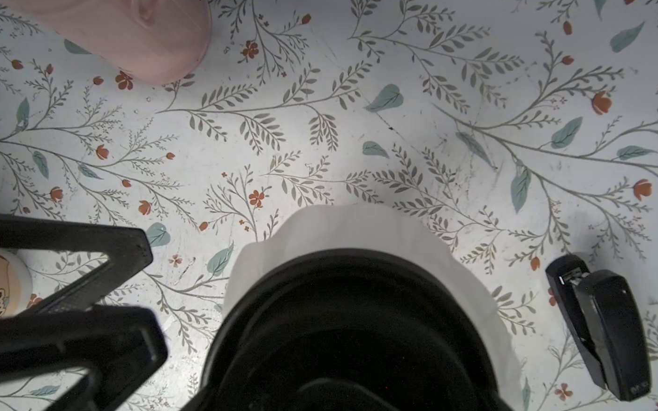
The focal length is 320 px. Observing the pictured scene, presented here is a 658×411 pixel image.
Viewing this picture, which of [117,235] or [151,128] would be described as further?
[151,128]

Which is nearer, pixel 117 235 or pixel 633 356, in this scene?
pixel 117 235

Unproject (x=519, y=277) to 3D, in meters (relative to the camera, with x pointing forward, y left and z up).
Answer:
(0.256, -0.164, -0.058)

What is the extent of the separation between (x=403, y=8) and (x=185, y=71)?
0.186 m

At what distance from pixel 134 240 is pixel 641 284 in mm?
366

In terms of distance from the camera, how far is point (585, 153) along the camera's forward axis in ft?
0.829

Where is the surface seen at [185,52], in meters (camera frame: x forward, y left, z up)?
(0.260, 0.111, 0.110)

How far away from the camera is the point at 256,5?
0.275m

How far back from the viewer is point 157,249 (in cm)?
28.3

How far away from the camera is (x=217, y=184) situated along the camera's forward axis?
0.278 metres

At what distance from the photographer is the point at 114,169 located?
0.286 meters

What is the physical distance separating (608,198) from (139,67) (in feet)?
1.273

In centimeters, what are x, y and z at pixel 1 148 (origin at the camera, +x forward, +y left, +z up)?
(29.4, 28.0, 4.4)

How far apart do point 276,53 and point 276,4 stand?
0.120 ft

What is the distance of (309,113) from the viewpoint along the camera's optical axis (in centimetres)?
27.2

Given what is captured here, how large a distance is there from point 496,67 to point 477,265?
0.155m

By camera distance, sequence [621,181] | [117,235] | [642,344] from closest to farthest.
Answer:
[117,235] → [642,344] → [621,181]

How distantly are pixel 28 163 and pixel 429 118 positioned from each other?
0.345 metres

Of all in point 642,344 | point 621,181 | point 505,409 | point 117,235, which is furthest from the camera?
point 621,181

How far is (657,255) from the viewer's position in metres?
0.246

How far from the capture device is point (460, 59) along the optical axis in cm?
26.2

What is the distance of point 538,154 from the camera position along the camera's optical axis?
25.6 centimetres

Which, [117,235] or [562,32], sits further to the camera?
[562,32]
